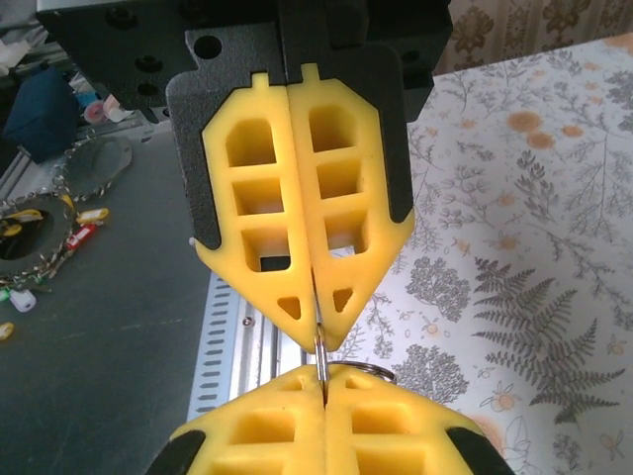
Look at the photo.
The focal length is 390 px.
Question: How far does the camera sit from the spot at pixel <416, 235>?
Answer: Around 42.0 cm.

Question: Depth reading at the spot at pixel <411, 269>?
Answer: 39.5 cm from the camera.

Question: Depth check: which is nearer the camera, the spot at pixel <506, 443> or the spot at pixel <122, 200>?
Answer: The spot at pixel <506, 443> is closer to the camera.

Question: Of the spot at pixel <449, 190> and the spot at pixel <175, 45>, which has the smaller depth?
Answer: Closer: the spot at pixel <175, 45>

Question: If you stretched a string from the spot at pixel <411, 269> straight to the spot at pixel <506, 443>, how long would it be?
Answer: Roughly 17.0 cm.

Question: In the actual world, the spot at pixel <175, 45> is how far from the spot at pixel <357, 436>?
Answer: Straight line: 9.5 cm.

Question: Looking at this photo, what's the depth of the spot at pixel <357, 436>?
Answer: 6.1 cm from the camera.

